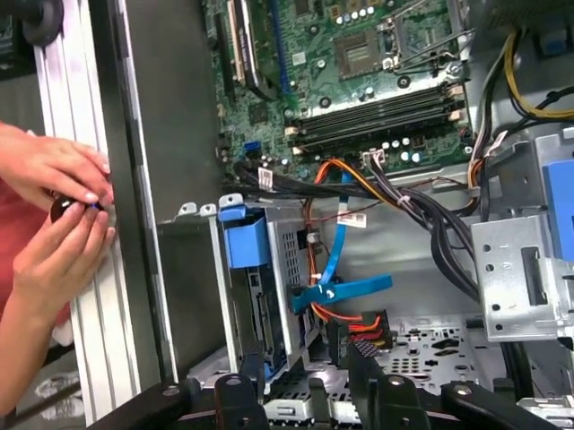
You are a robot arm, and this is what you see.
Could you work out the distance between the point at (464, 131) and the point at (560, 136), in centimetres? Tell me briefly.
About 14 cm apart.
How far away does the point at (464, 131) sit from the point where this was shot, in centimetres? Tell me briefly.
It's 30 cm away.
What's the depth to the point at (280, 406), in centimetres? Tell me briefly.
I'd say 21 cm.
